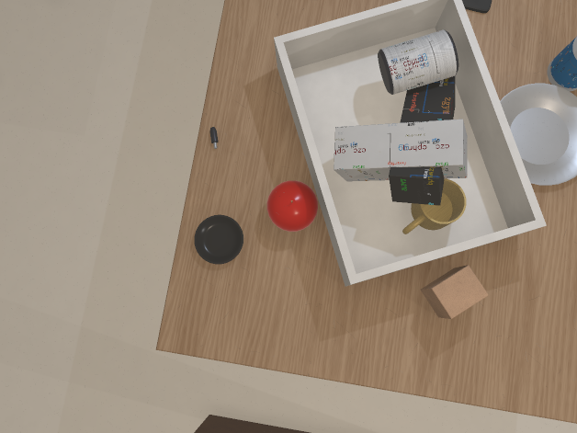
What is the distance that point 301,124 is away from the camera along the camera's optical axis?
0.893m

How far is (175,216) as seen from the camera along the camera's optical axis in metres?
1.942

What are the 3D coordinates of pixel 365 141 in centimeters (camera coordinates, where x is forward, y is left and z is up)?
(88.3, -11.6, 11.4)

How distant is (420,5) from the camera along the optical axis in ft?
3.034

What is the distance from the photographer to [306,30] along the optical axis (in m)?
0.915

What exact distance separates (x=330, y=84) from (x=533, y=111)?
13.84 inches

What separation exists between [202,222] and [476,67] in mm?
503

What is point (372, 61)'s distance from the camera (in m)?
1.027

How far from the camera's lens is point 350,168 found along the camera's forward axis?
88.3 cm

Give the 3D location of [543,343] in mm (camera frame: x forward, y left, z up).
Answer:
(954, -411, -204)

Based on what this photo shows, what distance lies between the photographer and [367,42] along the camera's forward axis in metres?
1.010

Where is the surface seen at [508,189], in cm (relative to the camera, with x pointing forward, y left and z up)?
(92.8, -34.8, 4.2)

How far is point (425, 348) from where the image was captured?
95.8 centimetres

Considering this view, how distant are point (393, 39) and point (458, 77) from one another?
134 millimetres

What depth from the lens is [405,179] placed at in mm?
851

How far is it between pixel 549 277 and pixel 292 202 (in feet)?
1.452

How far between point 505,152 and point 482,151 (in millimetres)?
92
